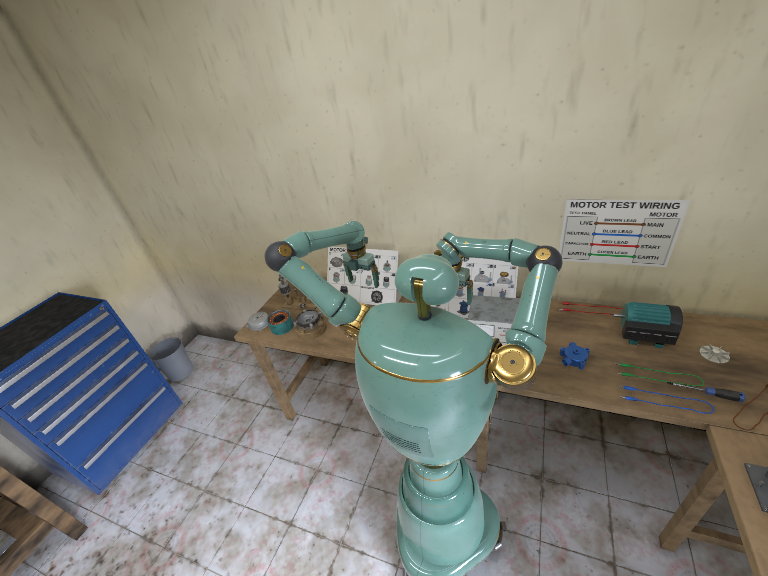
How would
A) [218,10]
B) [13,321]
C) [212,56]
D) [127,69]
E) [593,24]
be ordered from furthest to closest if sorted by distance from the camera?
[13,321] → [127,69] → [212,56] → [218,10] → [593,24]

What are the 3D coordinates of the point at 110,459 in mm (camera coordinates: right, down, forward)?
(-1675, 1050, 2262)

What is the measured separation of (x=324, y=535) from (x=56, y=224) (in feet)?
7.921

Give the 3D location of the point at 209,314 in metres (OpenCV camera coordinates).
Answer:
(-1.453, 0.221, 3.076)

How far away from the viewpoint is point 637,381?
1.402 metres

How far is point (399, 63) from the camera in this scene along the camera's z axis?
1.457 metres

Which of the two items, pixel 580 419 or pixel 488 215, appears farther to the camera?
pixel 580 419

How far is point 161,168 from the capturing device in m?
2.260

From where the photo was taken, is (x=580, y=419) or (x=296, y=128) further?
(x=580, y=419)

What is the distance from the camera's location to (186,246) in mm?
2636

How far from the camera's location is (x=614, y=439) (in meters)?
2.040

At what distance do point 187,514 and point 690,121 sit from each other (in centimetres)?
291.6

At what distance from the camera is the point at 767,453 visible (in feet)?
3.726

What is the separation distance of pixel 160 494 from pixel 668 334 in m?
2.735

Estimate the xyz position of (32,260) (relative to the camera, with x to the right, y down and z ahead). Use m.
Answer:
(-2.082, -0.163, 2.187)

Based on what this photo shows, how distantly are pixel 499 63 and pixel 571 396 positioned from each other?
1259mm

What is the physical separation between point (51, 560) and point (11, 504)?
0.370 meters

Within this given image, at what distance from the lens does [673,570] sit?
5.118 feet

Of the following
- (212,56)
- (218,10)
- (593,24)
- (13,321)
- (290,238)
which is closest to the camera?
(290,238)

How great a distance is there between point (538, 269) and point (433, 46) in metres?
0.968

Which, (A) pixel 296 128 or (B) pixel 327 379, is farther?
(B) pixel 327 379

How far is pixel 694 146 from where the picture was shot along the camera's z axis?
50.73 inches

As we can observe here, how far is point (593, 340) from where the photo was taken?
1.594 m
